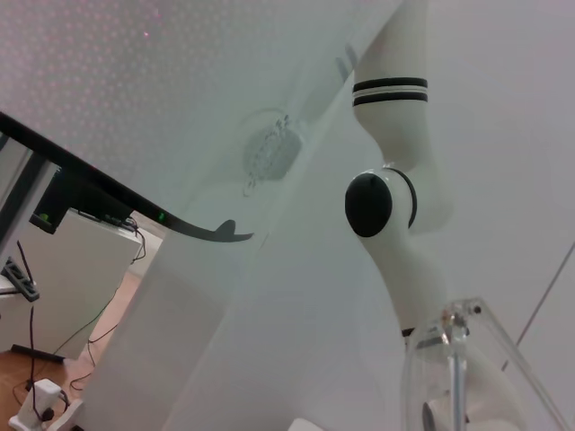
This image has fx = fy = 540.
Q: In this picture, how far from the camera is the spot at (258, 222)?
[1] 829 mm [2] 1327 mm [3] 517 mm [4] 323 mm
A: 4
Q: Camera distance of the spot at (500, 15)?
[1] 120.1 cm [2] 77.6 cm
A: 2
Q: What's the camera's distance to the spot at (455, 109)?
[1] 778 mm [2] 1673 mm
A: 1
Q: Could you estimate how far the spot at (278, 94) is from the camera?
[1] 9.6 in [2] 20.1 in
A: 1
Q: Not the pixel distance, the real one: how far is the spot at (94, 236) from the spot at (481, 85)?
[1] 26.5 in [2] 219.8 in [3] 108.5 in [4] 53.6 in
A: 4
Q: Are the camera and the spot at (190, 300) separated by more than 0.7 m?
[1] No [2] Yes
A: 2
